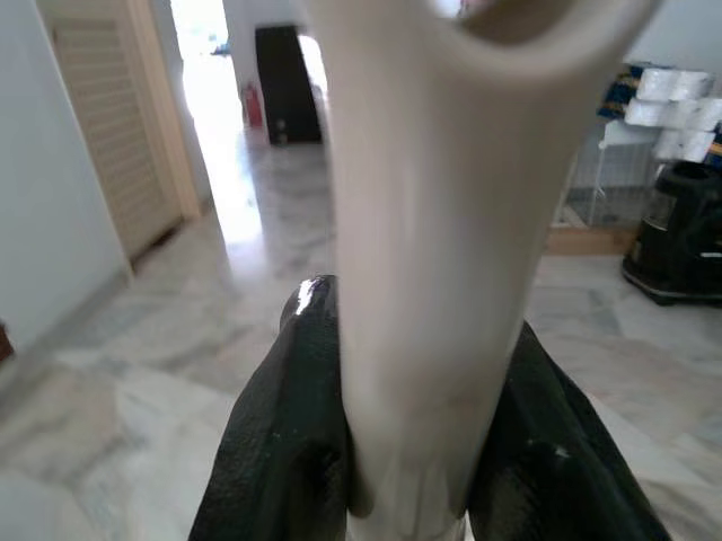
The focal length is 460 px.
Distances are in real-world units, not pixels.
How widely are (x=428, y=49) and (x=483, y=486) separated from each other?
5.6 centimetres

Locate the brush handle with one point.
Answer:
[434,271]

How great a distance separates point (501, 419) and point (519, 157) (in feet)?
0.110

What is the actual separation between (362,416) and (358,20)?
0.155 feet

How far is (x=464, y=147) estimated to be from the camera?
0.174 ft

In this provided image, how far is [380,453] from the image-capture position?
0.061m

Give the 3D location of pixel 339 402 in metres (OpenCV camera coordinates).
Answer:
(-0.004, 0.018, 0.061)

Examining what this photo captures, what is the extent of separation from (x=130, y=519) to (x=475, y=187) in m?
1.119

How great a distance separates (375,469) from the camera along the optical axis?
0.063 meters

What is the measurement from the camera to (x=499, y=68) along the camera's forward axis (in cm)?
5.1

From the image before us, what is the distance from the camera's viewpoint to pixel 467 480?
6.5 cm

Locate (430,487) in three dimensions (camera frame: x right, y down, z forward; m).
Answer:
(0.009, 0.030, 0.064)

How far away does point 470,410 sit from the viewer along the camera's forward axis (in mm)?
57

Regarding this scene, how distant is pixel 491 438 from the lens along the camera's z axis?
0.061m

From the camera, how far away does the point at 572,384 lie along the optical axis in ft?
0.207
